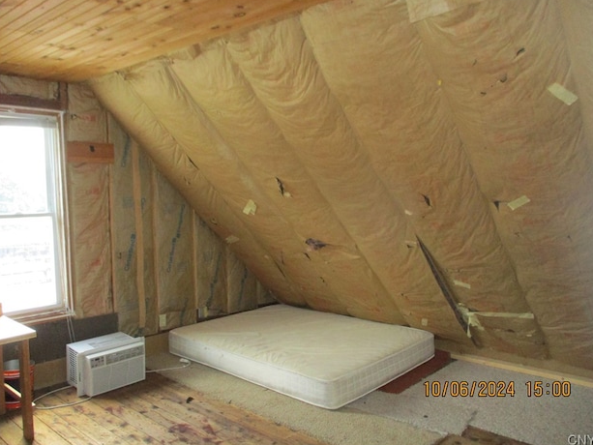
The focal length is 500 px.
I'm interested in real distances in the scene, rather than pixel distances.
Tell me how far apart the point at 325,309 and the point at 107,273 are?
1.89 m

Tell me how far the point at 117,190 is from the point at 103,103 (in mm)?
654

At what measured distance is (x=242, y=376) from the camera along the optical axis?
3504 mm

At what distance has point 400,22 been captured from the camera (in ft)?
6.63

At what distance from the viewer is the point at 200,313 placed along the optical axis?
4.45 m

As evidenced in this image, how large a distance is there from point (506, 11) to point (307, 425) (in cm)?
227

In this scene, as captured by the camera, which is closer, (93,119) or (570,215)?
(570,215)

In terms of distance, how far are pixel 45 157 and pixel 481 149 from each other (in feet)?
9.63

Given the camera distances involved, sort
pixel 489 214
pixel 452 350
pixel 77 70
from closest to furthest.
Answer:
pixel 489 214 < pixel 77 70 < pixel 452 350

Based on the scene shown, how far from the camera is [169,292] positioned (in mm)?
4206

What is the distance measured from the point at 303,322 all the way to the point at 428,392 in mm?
1307

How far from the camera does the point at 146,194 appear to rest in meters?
4.05

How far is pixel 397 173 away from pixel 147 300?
2422 mm

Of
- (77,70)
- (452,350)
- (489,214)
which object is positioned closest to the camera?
(489,214)

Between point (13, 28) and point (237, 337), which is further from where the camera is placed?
point (237, 337)

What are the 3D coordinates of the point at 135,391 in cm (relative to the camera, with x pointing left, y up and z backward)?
(109, -115, -339)

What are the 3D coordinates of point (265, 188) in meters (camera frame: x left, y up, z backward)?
(0.21, 0.24, -3.43)

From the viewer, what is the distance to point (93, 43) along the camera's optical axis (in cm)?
266

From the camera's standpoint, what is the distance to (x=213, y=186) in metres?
3.81

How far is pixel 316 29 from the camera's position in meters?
2.23

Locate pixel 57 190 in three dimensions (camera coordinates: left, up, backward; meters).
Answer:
(1.72, 0.23, -3.59)

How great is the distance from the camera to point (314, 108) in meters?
2.58

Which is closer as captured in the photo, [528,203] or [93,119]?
[528,203]
